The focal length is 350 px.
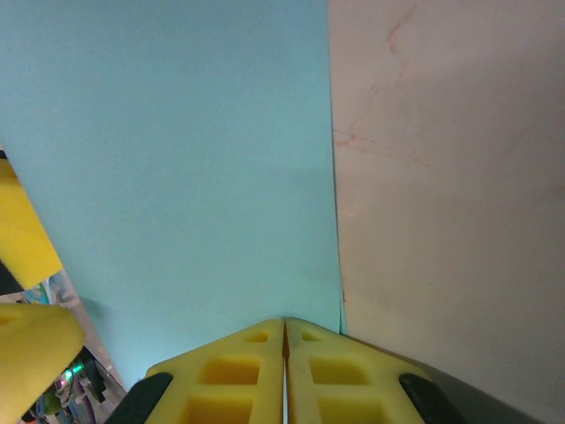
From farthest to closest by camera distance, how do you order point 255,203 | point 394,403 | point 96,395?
point 96,395
point 255,203
point 394,403

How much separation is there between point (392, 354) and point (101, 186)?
0.103 metres

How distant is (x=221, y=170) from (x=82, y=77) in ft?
0.179

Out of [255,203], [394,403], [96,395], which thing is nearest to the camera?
[394,403]

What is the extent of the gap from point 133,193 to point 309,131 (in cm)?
7.0

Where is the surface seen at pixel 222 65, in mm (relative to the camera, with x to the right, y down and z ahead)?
(-12, -29, 69)

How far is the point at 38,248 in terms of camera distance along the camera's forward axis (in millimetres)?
141

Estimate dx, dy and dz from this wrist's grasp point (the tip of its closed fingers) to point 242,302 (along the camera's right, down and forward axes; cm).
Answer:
(-1.2, -0.8, 0.6)

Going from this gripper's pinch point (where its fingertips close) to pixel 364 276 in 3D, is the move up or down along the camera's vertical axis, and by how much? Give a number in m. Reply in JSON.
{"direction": "up", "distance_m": 0.021}

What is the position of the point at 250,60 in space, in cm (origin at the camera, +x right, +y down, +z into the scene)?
(-0.6, -2.8, 6.5)

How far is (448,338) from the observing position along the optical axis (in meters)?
0.061

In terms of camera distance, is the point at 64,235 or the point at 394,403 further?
the point at 64,235

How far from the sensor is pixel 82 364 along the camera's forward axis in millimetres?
371

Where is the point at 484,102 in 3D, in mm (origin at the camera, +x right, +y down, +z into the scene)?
(26, -14, 44)

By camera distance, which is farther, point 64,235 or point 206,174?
point 64,235

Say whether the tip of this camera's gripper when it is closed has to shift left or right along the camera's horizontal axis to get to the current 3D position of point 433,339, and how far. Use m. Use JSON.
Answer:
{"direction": "right", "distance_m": 0.027}

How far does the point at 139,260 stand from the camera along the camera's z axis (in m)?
0.125

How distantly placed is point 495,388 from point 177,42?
3.54 inches

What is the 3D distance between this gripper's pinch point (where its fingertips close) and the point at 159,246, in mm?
51

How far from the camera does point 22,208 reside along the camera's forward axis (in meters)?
0.132

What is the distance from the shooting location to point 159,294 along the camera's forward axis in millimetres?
127

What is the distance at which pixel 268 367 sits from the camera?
67mm

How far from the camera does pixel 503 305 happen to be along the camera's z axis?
5.2 centimetres

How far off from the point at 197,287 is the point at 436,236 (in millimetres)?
78

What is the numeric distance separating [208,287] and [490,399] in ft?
0.249

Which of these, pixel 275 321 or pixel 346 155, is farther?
pixel 275 321

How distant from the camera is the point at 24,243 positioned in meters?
0.136
